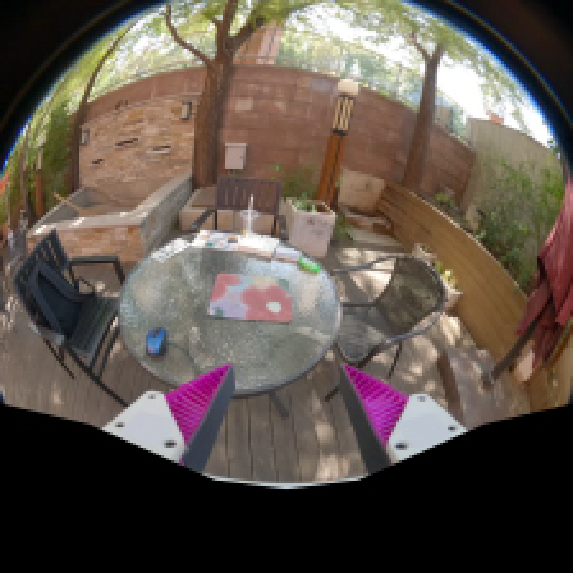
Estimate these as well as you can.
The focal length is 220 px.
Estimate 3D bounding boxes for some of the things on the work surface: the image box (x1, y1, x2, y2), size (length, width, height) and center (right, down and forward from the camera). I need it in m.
1. blue computer mouse: [146, 327, 166, 356], [0.082, 0.057, 0.036], [-0.344, 0.150, 0.509] m

